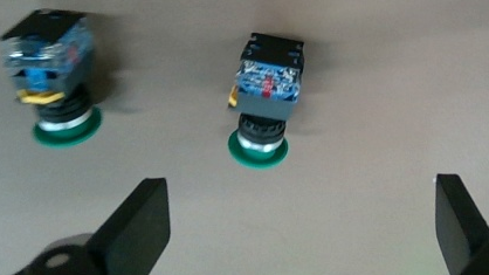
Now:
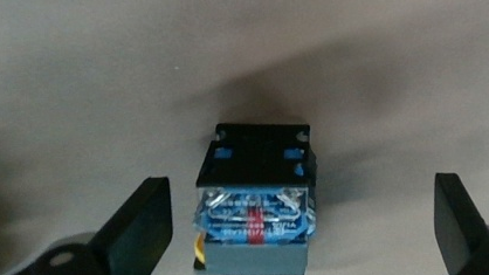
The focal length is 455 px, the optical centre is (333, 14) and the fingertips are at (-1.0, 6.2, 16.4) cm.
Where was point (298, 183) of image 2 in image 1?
[294, 67]
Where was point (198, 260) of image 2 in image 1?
[230, 104]
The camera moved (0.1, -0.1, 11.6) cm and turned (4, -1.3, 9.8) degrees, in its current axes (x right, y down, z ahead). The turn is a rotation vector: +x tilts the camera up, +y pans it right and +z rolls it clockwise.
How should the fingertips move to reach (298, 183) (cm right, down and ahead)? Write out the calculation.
Match in image 1: (294, 67)
Lens distortion: small
Corrected for the turn = (294, 67) rotated by (-4, 1.3, -9.8) degrees = (316, 104)
Parallax in y = 104 - 183 = -79 px
Pixels from centre = 104 - 14 = 90 px
Depth = (focal length * move down - pixels from centre * move ahead) / parallax = (455 * (-0.1) - 90 * 11.6) / (-79) = (-45.5 - 1044) / (-79) = -1089.5 / (-79) = 13.8 cm
Right of the camera = (x - centre x) * depth / focal length = (298 - 333) * 13.8 / 455 = -1.1 cm
Down from the camera = (y - centre y) * depth / focal length = (183 - 14) * 13.8 / 455 = 5.1 cm
Offset = (right, down, depth) - fingertips = (-1.1, 5.1, 13.8) - (-1.0, 6.2, 16.4) = (-0.1, -1.1, -2.6) cm
Is that point where the fingertips would close? maybe
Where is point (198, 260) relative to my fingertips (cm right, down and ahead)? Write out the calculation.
Match in image 1: (230, 104)
Lens distortion: small
Corrected for the turn = (230, 104) rotated by (-4, 1.3, -9.8) degrees = (259, 153)
Parallax in y = 153 - 260 = -107 px
Pixels from centre = 153 - 14 = 139 px
Depth = (focal length * move down - pixels from centre * move ahead) / parallax = (455 * (-0.1) - 139 * 11.6) / (-107) = (-45.5 - 1612.4) / (-107) = -1657.9 / (-107) = 15.5 cm
Right of the camera: about -4.7 cm
Down from the camera: about 8.5 cm
Offset = (right, down, depth) - fingertips = (-4.7, 8.5, 15.5) - (-1.0, 6.2, 16.4) = (-3.7, 2.3, -0.9) cm
Is that point where the fingertips would close? no
